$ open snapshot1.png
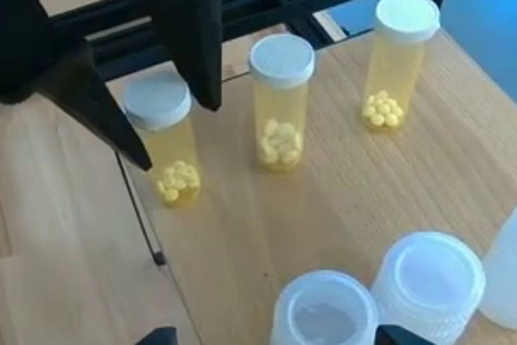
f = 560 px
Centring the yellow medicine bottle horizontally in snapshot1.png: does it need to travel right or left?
Left
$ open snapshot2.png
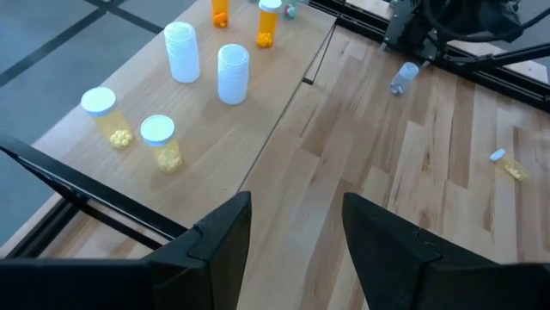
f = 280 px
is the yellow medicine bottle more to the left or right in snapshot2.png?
Left
